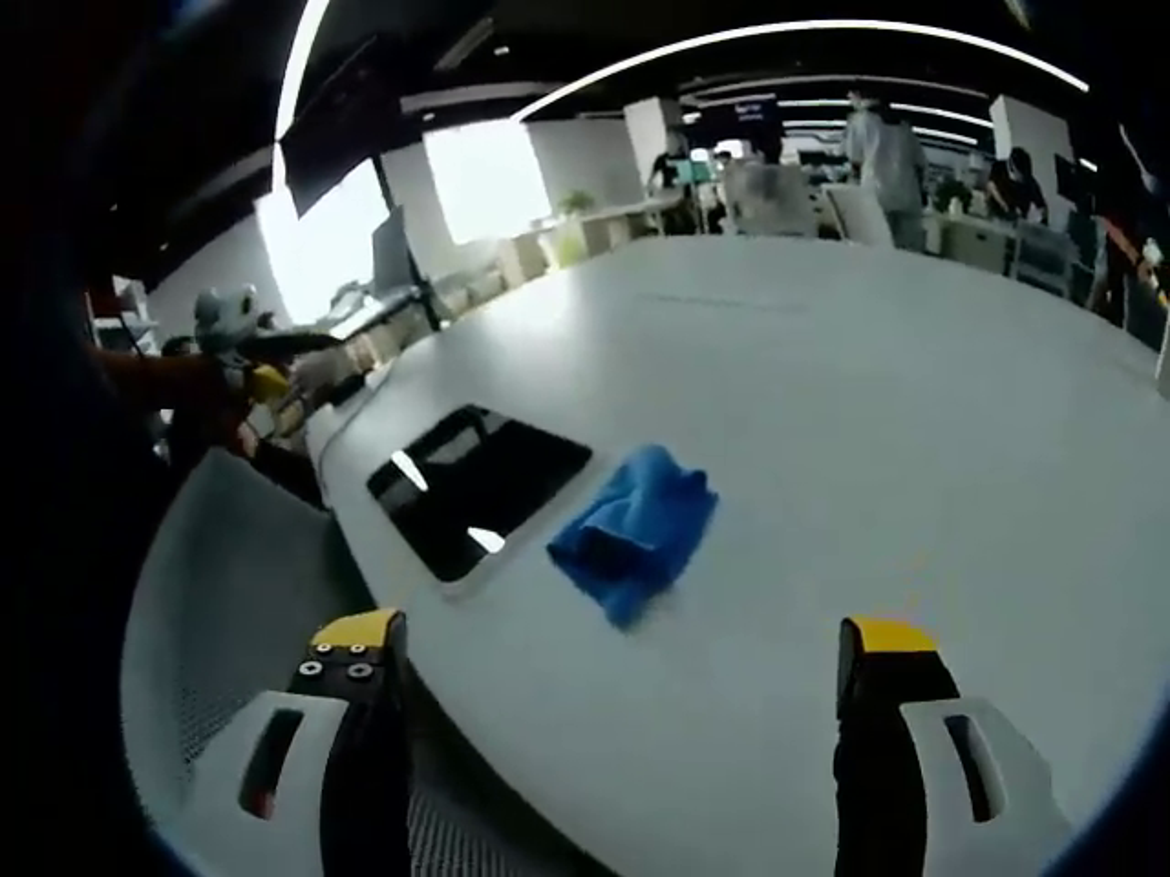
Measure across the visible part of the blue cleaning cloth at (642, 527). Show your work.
Actual size ≈ 10.4 cm
Endpoints: (585, 591), (696, 469)
Size in pixels = √((696 − 585)² + (591 − 469)²) = 165 px
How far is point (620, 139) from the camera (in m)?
4.917
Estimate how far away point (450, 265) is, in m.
4.286
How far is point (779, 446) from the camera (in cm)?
27.2
